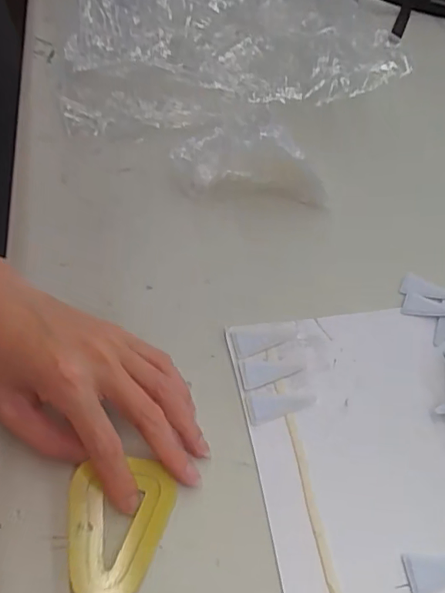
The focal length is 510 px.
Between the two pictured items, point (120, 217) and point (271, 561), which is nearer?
point (271, 561)

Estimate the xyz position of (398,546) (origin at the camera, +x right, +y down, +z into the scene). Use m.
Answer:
(0.108, 0.153, 0.287)

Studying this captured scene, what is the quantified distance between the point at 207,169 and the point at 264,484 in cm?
30.4

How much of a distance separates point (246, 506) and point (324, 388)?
103mm

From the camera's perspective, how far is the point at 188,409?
0.332m

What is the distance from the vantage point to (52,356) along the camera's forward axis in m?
0.298

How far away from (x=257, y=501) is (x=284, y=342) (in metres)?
0.125

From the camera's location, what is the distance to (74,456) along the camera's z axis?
0.314 meters

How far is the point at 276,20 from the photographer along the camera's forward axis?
24.57 inches

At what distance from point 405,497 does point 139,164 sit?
0.397 meters

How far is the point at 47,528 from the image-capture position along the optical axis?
0.300 meters

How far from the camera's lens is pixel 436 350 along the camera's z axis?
385 millimetres

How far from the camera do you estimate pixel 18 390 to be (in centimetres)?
30.8

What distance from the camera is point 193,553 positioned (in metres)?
0.292

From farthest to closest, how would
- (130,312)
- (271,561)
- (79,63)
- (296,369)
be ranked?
(79,63), (130,312), (296,369), (271,561)

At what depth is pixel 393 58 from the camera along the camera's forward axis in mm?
550

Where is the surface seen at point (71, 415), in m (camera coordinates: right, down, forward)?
(-0.084, 0.068, 0.289)

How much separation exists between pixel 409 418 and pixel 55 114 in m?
0.477

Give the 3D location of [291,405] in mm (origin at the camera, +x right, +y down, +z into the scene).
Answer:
(49, 78, 353)

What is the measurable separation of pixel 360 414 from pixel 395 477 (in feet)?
0.166

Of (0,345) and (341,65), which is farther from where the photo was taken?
(341,65)

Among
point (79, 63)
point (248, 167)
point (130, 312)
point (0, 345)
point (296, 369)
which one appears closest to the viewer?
point (0, 345)

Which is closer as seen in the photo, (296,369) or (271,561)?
(271,561)
